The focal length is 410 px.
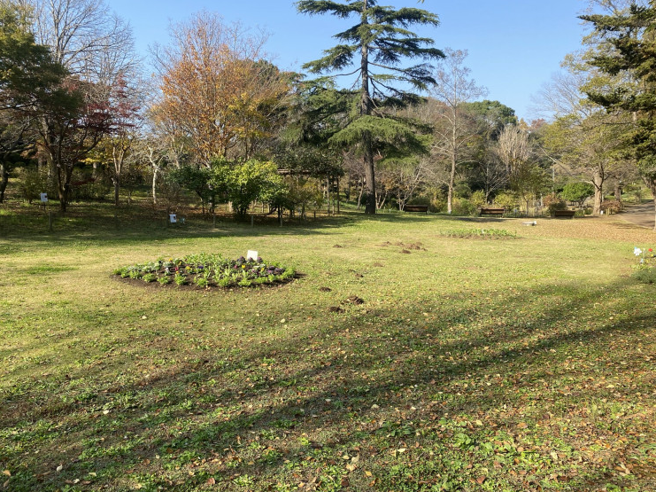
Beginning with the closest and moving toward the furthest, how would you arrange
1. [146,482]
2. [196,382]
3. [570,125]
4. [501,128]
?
1. [146,482]
2. [196,382]
3. [570,125]
4. [501,128]

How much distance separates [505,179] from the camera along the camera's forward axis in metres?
34.8

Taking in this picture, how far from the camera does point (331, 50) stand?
77.4 feet

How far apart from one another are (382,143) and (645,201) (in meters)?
36.1

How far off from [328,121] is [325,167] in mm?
2578

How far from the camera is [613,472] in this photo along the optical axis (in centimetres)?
239

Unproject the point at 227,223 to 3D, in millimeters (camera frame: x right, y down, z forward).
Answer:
(-4496, -998, 18467)

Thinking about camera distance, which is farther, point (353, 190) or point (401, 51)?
point (353, 190)

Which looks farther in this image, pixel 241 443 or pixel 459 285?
pixel 459 285

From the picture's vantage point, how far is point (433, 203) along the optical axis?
32096mm

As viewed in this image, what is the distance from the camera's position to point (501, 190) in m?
35.0

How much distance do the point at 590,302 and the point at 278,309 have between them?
4.61 meters

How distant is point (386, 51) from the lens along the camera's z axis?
78.7ft

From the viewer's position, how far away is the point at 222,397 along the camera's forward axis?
326cm

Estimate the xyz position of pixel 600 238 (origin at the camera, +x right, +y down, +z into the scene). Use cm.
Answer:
(1002, -30, 1526)

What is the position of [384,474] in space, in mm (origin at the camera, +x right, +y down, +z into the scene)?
(325, 1311, 2380)

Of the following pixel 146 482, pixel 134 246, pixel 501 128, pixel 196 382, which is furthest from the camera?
pixel 501 128

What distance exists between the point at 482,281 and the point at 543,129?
24.7 m

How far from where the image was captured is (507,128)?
129ft

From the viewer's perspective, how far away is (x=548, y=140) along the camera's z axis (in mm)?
23702

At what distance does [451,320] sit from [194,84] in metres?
18.4

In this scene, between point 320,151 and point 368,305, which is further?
point 320,151

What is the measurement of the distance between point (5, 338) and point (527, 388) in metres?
5.11
